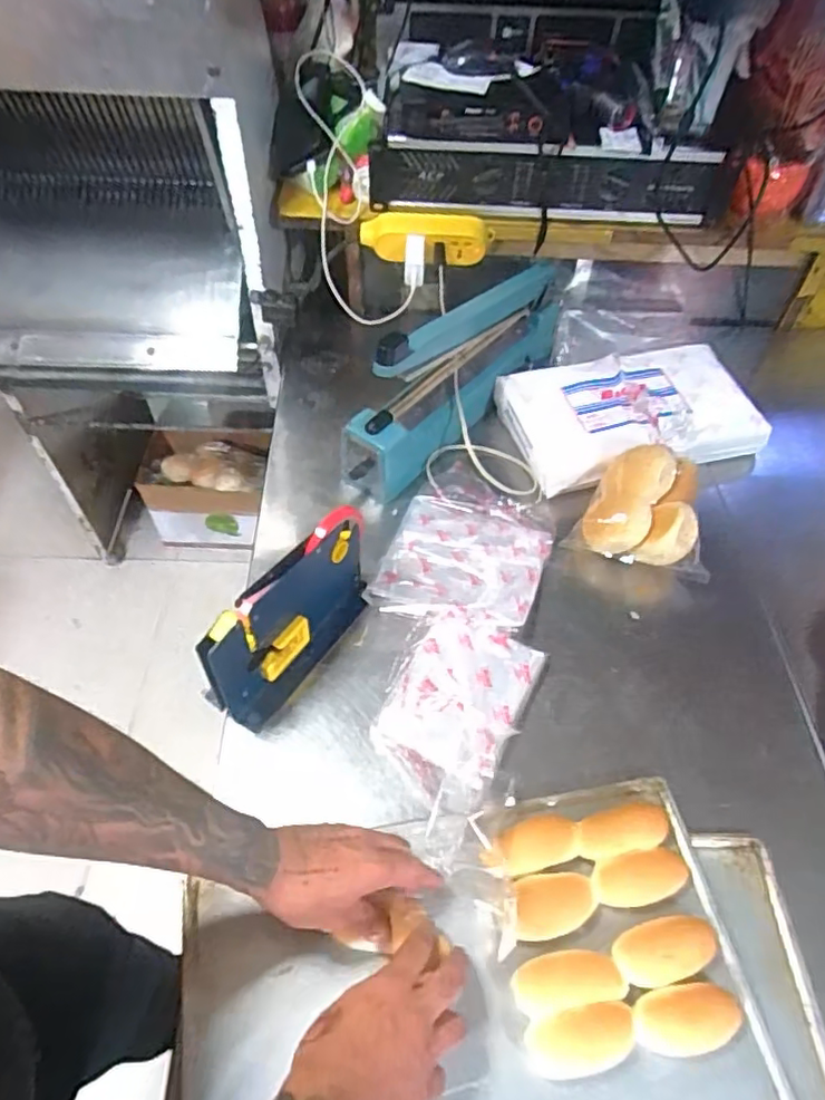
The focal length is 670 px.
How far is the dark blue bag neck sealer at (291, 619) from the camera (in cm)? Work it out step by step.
Opposite edges: (361, 517), (209, 700)
True span ≈ 24.2 cm
Span in the image = √((361 - 209)² + (700 - 517)²) = 238 px
Depth = focal length · true span / span in the image = 670 · 24.2 / 238 = 68.1 cm
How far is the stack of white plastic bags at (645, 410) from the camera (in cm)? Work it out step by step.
Opposite edges: (514, 440), (743, 391)
True span ≈ 31.8 cm
Span in the image = √((743 - 514)² + (440 - 391)²) = 234 px
Depth = focal length · true span / span in the image = 670 · 31.8 / 234 = 91.1 cm
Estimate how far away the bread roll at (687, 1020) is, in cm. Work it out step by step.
Opposite edges: (632, 1020), (743, 1020)
True span ≈ 8.7 cm
Span in the image = 743 - 632 = 111 px
Depth = focal length · true span / span in the image = 670 · 8.7 / 111 = 52.5 cm
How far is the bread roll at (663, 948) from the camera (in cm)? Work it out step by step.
Opposite edges: (616, 967), (715, 933)
True span ≈ 8.4 cm
Span in the image = √((715 - 616)² + (967 - 933)²) = 105 px
Depth = focal length · true span / span in the image = 670 · 8.4 / 105 = 53.6 cm
